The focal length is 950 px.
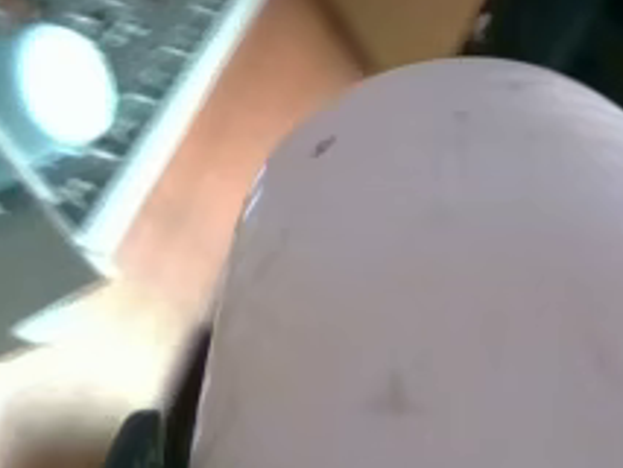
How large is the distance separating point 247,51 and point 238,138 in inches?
3.68

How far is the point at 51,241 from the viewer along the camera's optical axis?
0.417 meters

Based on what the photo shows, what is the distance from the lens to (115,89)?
0.581m

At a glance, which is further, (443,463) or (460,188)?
(460,188)

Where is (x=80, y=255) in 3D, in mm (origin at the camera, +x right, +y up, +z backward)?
(-103, -10, -419)

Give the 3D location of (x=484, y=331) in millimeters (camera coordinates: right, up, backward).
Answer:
(12, -7, -72)

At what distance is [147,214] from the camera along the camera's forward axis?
622 mm

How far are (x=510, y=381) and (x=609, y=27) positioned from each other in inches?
7.23

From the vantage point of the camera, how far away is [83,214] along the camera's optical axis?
1.764 feet

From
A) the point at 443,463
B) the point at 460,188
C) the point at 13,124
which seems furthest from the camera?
the point at 13,124

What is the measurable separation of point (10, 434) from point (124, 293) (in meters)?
0.127

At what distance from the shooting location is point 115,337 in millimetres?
563

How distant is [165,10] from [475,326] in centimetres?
60.5

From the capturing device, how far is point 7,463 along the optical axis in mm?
473

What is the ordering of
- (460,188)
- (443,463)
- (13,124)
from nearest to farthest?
(443,463)
(460,188)
(13,124)

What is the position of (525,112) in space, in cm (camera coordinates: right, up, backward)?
(2.3, 1.3, -10.5)

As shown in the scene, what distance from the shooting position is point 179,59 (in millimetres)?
654

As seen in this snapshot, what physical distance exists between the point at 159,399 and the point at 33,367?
10.0 cm

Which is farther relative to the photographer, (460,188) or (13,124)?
(13,124)

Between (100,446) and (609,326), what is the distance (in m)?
0.493

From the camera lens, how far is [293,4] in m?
0.896

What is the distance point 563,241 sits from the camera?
8.0 centimetres
